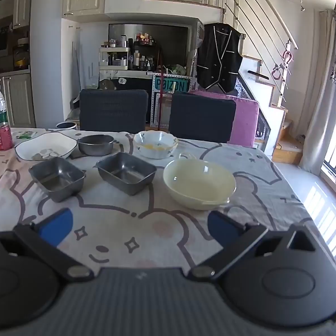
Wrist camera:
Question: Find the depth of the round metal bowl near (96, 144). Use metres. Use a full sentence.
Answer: The round metal bowl near (96, 144) appears at a camera distance of 0.632 m.

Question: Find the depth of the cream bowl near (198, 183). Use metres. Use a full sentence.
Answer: The cream bowl near (198, 183) appears at a camera distance of 0.541 m.

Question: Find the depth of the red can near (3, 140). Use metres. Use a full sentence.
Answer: The red can near (3, 140) appears at a camera distance of 0.641 m.

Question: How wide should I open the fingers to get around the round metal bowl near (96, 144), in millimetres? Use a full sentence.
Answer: The true width of the round metal bowl near (96, 144) is 114 mm.

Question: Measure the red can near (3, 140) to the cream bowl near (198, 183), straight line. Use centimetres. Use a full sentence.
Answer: The real-world distance between the red can near (3, 140) and the cream bowl near (198, 183) is approximately 67.4 cm.

